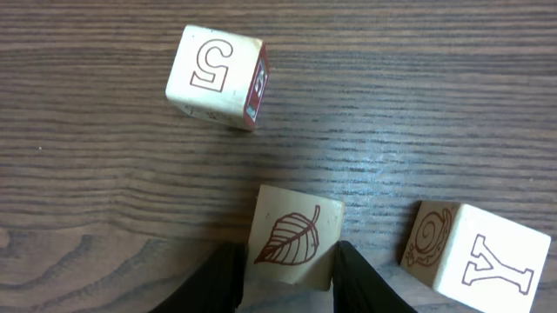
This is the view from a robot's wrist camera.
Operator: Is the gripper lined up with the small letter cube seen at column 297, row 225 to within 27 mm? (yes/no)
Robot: yes
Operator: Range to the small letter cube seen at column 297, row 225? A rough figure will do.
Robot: I'd estimate 93 mm.
